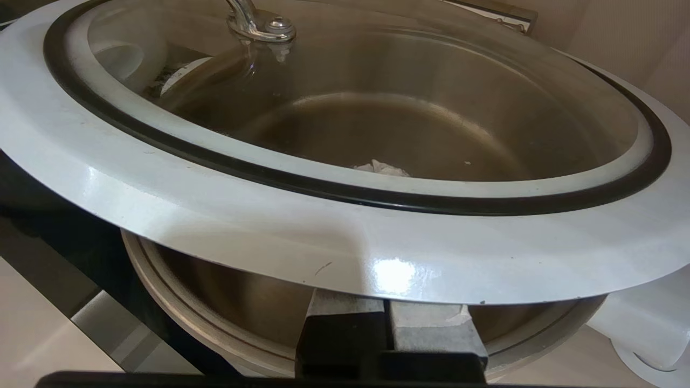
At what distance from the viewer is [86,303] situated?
0.941ft

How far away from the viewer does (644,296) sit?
0.180 m

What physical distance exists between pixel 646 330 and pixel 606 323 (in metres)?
0.016

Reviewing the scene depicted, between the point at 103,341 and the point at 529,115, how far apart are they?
349 millimetres

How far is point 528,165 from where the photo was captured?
221mm

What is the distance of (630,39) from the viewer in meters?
0.315

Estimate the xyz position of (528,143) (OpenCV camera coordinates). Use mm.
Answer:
(116, -35, 221)

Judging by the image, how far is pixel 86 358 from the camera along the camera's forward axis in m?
0.258

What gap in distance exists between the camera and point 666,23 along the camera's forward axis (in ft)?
0.970

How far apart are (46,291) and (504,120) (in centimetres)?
39.4

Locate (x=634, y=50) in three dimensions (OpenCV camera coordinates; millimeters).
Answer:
(267, -136, 318)

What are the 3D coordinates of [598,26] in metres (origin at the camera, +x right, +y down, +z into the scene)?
(0.237, -0.161, 0.323)

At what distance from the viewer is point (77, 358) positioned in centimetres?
25.8

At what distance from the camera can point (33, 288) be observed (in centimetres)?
29.7

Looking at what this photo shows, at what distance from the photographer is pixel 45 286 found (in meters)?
0.296
